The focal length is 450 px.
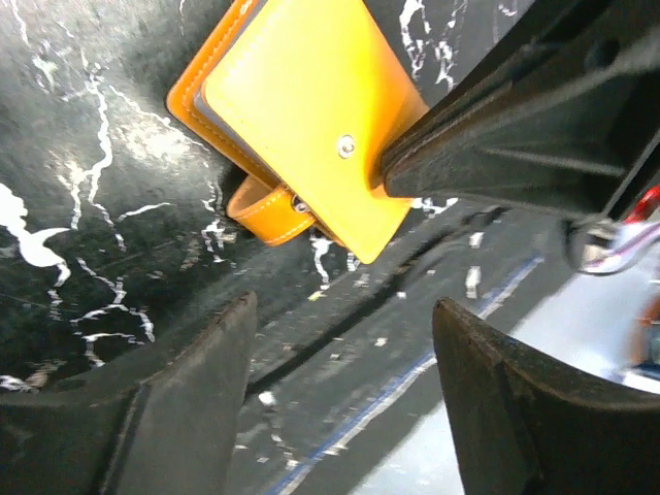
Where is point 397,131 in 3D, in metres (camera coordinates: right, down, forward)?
(0.027, -0.046, 0.177)

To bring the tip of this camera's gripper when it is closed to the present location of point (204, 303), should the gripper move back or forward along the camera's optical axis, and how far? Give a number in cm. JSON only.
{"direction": "forward", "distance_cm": 2.8}

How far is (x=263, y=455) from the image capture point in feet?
0.753

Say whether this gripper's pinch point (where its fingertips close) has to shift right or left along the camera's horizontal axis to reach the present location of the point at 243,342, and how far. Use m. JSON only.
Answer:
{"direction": "left", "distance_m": 0.030}

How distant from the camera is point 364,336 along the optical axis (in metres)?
0.254

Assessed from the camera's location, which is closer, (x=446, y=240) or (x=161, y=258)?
(x=161, y=258)

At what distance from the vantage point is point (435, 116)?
15.4 cm

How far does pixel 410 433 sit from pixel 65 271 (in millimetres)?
255

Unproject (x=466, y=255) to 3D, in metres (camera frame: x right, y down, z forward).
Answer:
(0.093, 0.005, 0.298)

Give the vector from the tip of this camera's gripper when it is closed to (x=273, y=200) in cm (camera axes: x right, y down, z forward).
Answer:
(-2.3, -3.5, 0.3)

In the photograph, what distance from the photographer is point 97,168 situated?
0.454 feet

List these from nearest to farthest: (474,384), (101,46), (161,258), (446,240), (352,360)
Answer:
1. (474,384)
2. (101,46)
3. (161,258)
4. (352,360)
5. (446,240)

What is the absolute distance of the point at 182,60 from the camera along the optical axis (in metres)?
0.144

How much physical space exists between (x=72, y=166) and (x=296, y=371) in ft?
0.464

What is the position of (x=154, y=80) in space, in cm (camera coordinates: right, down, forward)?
(-5.5, -5.2, 14.1)

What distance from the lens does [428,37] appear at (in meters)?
0.209

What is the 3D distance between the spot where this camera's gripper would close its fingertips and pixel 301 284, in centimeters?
5.9

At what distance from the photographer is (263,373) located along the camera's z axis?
21.5 cm

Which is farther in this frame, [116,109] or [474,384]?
[116,109]

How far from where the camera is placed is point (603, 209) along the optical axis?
0.156 metres

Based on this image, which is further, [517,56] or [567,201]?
[567,201]

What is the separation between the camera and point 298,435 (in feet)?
0.794

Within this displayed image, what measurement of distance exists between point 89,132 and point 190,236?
0.155 feet

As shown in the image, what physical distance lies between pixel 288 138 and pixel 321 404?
0.162 m

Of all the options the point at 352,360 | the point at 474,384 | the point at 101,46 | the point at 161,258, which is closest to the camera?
the point at 474,384

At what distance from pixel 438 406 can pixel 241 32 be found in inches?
11.48

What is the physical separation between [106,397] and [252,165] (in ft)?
0.353
